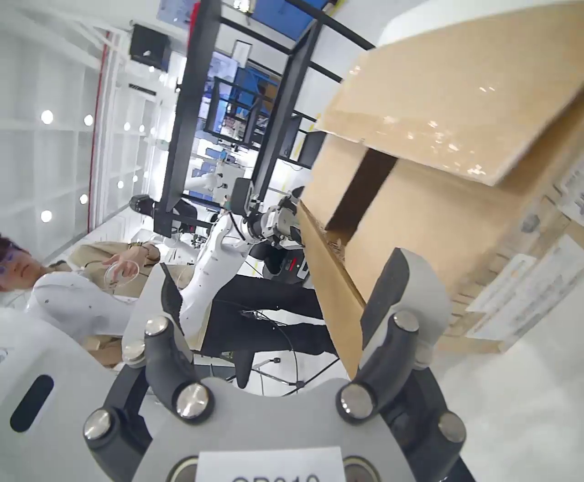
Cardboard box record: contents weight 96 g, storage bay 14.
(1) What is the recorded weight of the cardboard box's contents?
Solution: The recorded weight of the box's contents is 96 g.
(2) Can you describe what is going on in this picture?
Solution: A grey and black gripper points toward a cardboard box with its flaps partly open. A person in a tan top and dark trousers is on the left, near white robotic equipment, and the view is turned sideways. Black metal frames and more equipment fill the background of the bright room.
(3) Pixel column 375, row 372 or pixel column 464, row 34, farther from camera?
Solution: pixel column 464, row 34
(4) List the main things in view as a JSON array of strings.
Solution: ["cardboard box", "gripper", "person", "white robot arm", "black metal frame", "ceiling lights", "cables"]
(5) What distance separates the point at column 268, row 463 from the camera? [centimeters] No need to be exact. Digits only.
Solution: 5
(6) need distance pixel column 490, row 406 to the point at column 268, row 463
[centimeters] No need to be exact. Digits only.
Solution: 29
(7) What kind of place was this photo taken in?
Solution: It was taken indoors, in a bright lab or workshop with a pale floor and ceiling lights.
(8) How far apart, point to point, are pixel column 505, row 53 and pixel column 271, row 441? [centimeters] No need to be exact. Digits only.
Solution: 23
